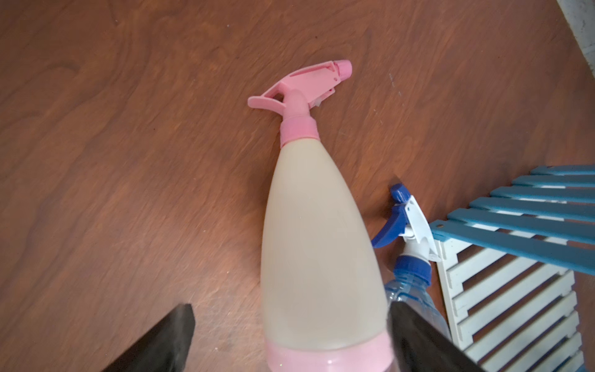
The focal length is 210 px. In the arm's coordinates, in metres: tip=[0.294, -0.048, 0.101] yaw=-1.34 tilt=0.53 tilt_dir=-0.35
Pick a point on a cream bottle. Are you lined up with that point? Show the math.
Cream bottle: pixel (321, 257)
Where the gripper would land: (282, 290)
Error right in the picture ~ 0.021 m
Error up in the picture ~ 0.016 m
Picture right, in the arm's axes = (cos(yaw), sin(yaw)) = (cos(-1.34), sin(-1.34)) = (0.229, -0.973)
Picture up, in the arm's axes = (-sin(yaw), cos(yaw)) = (0.973, 0.229)
Move = error right * picture right + error up * picture up = 0.021 * (0.229, -0.973) + 0.016 * (0.973, 0.229) = (0.020, -0.017) m
Goal = tip + move = (0.294, -0.048) + (0.020, -0.017) = (0.314, -0.065) m
Distance to move = sqrt(0.020**2 + (-0.017)**2) = 0.026 m
Lined up (within 0.02 m)? 0.026 >= 0.02, so no
